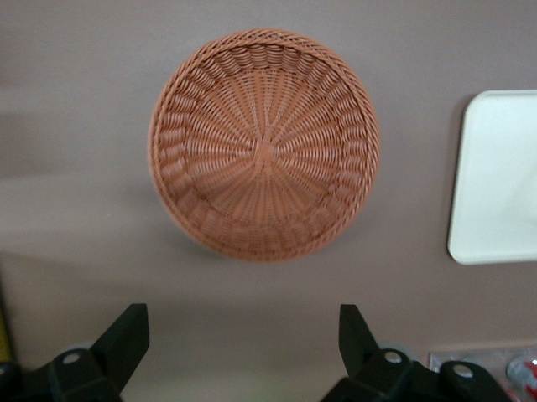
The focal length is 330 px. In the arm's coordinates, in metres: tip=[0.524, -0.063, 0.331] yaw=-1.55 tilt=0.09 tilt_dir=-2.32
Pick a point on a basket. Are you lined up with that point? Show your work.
Basket: pixel (264, 147)
Going straight down, the gripper lands at: (247, 192)
Error right in the picture ≈ 0.026 m
Error up in the picture ≈ 0.064 m
Picture right, in the arm's axes = (cos(yaw), sin(yaw)) = (cos(-1.55), sin(-1.55)) = (0.021, -1.000)
Picture up, in the arm's axes = (-sin(yaw), cos(yaw)) = (1.000, 0.021)
Move = error right * picture right + error up * picture up = 0.026 * (0.021, -1.000) + 0.064 * (1.000, 0.021) = (0.065, -0.025) m
Target = tip + move = (0.524, -0.063) + (0.065, -0.025) = (0.589, -0.088) m
Length of the move = sqrt(0.065^2 + (-0.025)^2) = 0.070 m
Lined up (within 0.02 m)? 0.070 >= 0.02, so no
